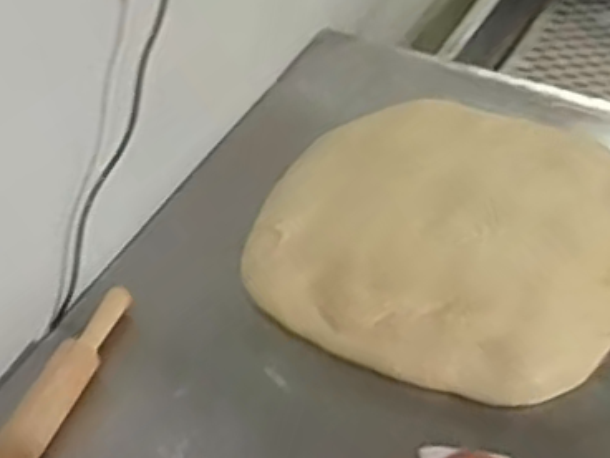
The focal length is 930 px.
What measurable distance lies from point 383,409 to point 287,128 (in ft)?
1.961

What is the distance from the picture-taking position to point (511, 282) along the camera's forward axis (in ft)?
3.186

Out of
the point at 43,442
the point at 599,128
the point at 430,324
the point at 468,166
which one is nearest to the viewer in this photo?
the point at 43,442

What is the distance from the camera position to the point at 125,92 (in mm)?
925

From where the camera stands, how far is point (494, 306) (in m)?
0.952

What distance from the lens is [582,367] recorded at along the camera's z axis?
0.931 metres

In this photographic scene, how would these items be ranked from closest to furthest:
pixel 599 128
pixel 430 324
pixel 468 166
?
pixel 430 324 → pixel 468 166 → pixel 599 128

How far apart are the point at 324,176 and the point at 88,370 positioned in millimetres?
325

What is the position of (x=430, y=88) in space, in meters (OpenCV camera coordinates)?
(0.183, -0.206, 1.412)

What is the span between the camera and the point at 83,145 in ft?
3.081

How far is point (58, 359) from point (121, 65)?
0.299 meters

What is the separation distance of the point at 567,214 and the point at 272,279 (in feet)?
1.080

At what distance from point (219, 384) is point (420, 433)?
0.199 m

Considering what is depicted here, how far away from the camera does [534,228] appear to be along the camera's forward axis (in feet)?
3.346

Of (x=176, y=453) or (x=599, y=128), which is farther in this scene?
(x=599, y=128)

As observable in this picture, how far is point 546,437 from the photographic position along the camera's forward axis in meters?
0.897

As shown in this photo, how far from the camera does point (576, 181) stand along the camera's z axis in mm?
1073

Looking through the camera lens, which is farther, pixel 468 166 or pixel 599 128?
pixel 599 128

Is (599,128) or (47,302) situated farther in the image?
(599,128)

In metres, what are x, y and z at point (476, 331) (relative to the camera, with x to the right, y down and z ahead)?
(0.169, 0.102, 0.930)

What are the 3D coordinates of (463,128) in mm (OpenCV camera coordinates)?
(176, -111, 1070)

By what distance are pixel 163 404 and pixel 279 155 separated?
563mm

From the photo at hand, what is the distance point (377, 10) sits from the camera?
163.2 centimetres
